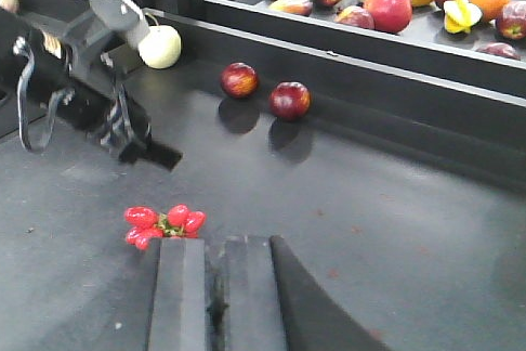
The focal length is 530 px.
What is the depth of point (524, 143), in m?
0.742
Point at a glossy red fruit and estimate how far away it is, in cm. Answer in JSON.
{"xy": [289, 100], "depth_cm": 80.1}
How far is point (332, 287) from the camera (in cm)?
55.0
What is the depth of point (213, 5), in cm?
109.1
